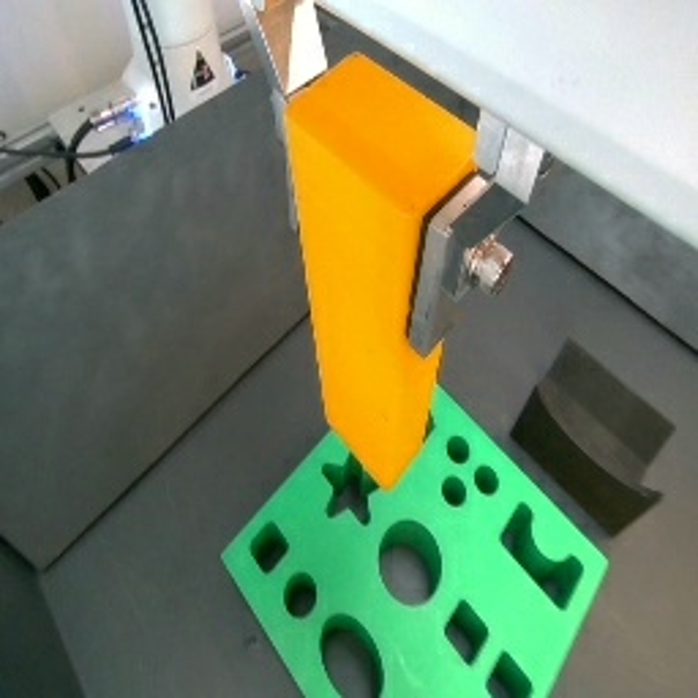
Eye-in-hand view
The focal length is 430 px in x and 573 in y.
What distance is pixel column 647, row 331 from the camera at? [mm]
roughly 528 millimeters
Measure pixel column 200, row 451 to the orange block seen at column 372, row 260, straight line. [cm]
roughly 36.2 centimeters
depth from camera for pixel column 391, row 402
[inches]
roughly 6.9 inches
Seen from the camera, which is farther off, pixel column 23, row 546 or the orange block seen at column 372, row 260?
pixel column 23, row 546
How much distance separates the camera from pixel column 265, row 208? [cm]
roughly 48.2 centimeters
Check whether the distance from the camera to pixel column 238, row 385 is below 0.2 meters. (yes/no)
no
